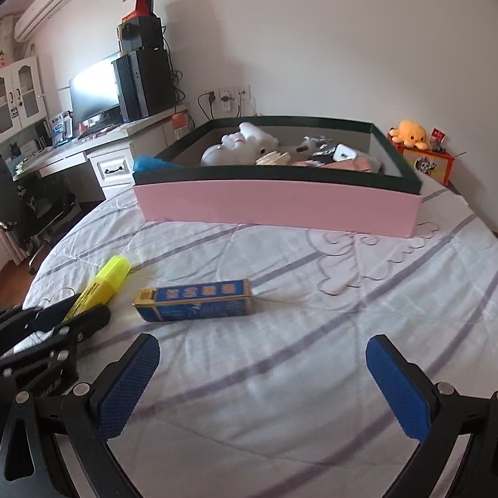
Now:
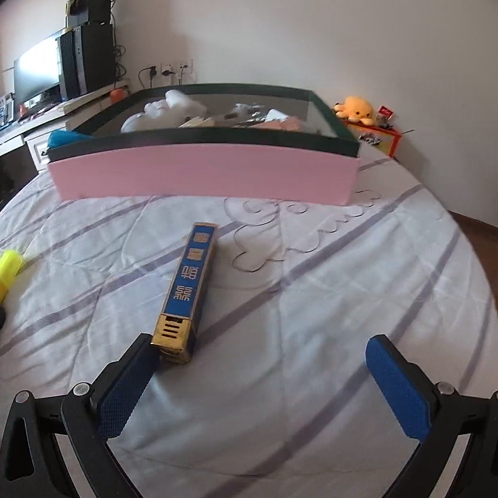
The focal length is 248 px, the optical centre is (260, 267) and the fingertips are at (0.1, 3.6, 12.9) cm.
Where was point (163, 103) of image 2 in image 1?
[239, 136]
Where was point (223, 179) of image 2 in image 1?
[305, 213]
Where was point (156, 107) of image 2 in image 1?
[233, 140]
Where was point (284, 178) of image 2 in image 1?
[358, 214]
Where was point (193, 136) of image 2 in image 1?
[274, 173]
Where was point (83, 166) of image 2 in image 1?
[168, 192]
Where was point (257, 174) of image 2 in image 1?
[334, 210]
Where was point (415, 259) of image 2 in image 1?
[468, 285]
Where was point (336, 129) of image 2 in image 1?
[399, 166]
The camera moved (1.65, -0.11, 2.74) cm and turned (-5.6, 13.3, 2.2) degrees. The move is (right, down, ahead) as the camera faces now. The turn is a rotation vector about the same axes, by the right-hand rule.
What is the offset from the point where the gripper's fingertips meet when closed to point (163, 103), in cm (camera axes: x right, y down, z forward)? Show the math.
In image 1: (239, 136)
Lens distortion: too large to triangulate
Depth by eye ≈ 22.4 cm
Right of the camera ≈ -11.2 cm
Down from the camera ≈ -18.8 cm
Offset = (right, down, depth) - fingertips = (-11.2, -18.8, 22.4) - (0.1, 3.6, 12.9) = (-11.3, -22.4, 9.5) cm
Between the fingers? no
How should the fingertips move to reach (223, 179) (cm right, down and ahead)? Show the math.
In image 1: (305, 213)
Lens distortion: too large to triangulate
Depth by eye ≈ 17.8 cm
Right of the camera ≈ -2.8 cm
Down from the camera ≈ -6.6 cm
Offset = (right, down, depth) - fingertips = (-2.8, -6.6, 17.8) - (0.1, 3.6, 12.9) = (-2.9, -10.2, 4.9) cm
Between the fingers? no
